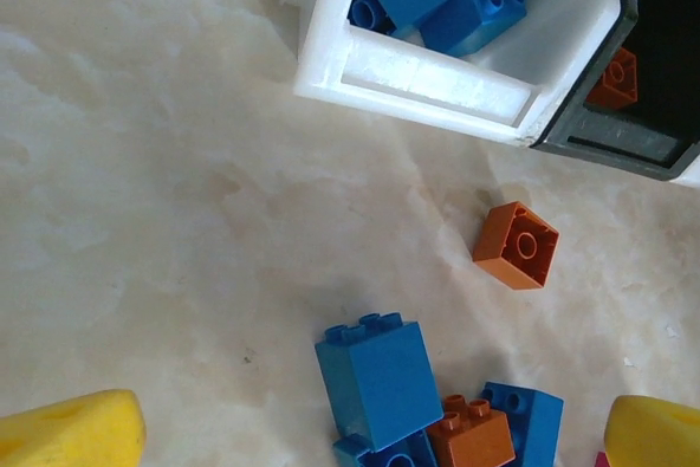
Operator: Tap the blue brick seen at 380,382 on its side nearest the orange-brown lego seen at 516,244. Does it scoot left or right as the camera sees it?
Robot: left
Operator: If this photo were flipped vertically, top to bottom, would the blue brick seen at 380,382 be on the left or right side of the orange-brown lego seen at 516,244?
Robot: left
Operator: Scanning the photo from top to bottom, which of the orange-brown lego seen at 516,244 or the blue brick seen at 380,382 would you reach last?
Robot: the blue brick
